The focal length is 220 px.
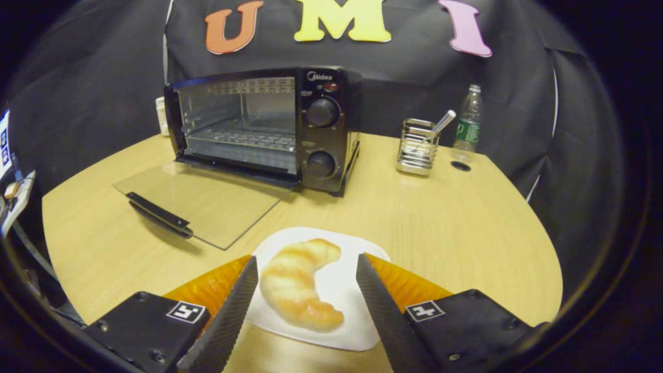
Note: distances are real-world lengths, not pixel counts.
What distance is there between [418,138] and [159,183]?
0.522 m

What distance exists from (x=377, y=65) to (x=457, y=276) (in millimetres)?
716

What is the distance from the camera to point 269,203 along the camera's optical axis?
0.980 ft

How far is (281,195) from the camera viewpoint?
321 mm

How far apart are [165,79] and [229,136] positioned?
0.947 m

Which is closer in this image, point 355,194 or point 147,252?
point 147,252

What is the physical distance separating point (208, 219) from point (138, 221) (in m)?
0.129

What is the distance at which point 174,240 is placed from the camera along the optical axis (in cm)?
20.3

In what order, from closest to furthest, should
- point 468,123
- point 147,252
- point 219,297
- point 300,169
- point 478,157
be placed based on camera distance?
1. point 219,297
2. point 147,252
3. point 300,169
4. point 468,123
5. point 478,157

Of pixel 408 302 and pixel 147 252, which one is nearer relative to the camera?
pixel 408 302

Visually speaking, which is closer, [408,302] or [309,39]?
[408,302]

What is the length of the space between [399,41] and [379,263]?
774 millimetres

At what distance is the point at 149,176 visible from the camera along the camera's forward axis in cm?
33.2

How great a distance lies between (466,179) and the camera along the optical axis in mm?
392

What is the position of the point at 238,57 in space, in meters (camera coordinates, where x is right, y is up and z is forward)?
(-0.371, 0.615, 0.669)

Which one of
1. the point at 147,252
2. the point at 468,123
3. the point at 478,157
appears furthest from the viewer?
the point at 478,157

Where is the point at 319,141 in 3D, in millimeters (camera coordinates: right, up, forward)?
(-15, 66, 268)

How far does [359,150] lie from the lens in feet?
1.663

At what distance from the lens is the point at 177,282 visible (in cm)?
15.1

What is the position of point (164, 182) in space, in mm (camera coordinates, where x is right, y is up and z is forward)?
(-322, 4, 318)

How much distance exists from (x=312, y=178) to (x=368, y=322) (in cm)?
22.2

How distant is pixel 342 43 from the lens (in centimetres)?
59.1

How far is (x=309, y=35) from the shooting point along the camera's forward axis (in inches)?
23.32
